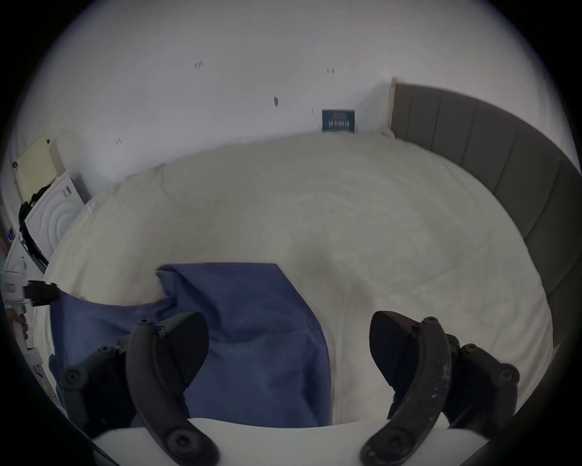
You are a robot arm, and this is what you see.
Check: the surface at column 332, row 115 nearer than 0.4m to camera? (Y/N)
N

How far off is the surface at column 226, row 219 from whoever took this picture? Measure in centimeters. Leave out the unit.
30.2

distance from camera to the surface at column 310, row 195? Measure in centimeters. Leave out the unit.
33.1

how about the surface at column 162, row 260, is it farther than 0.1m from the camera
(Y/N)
Y

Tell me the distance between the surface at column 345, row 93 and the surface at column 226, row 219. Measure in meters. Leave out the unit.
0.852

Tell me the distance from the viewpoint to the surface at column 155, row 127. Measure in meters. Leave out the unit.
0.616

